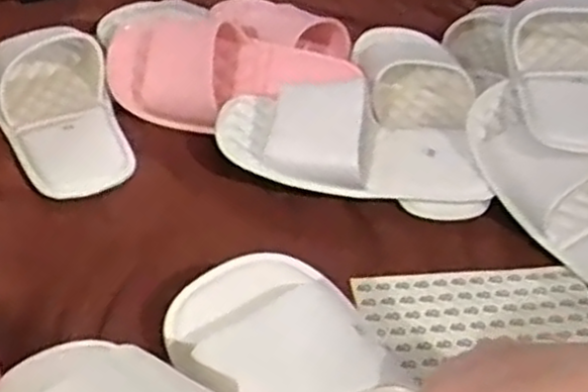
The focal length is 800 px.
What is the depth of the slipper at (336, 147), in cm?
64.9
